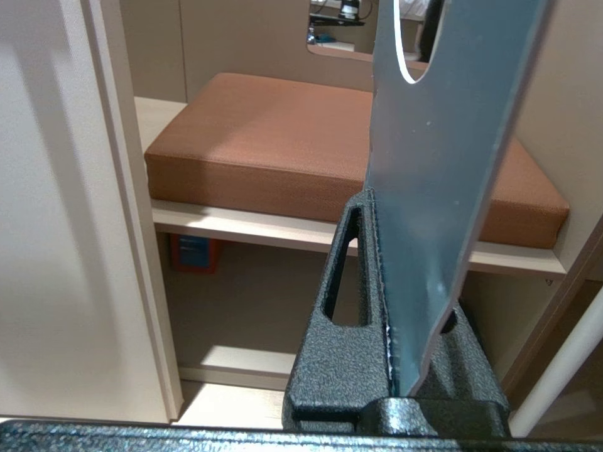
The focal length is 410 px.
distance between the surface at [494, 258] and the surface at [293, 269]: 55.9 cm.
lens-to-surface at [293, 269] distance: 107.3 cm.
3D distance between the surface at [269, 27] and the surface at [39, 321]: 72.4 cm.
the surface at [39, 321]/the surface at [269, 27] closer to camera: The surface at [39, 321].
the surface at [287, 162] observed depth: 63.1 cm.
